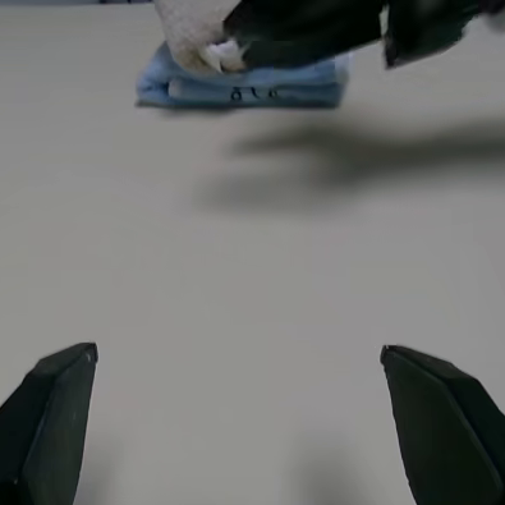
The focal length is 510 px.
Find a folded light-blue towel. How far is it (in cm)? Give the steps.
Position in the image: (242, 87)
Edge pixels: (142, 74), (346, 87)
Size in the image = √((346 - 142)² + (87 - 74)²) = 204 px
True size ≈ 17.6 cm
Depth = focal length × true size / size in the image = 510 × 17.6 / 204 = 44.0 cm
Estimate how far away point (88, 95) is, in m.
0.519
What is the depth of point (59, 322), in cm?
25.3
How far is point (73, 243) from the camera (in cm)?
30.9
